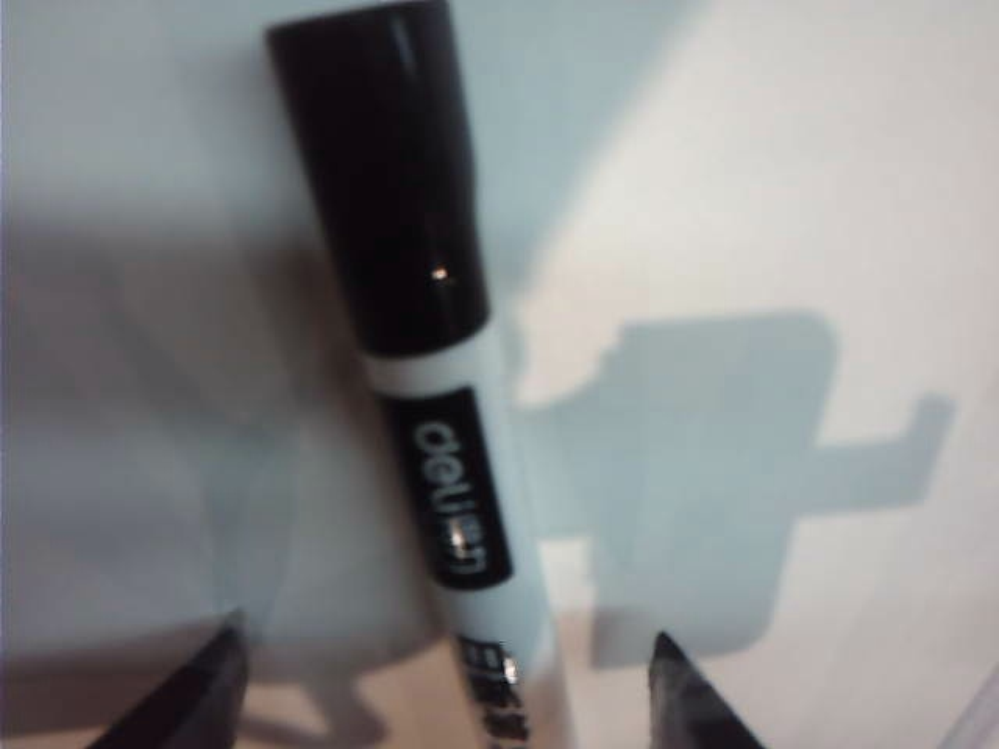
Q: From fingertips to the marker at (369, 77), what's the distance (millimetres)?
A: Approximately 72 mm.
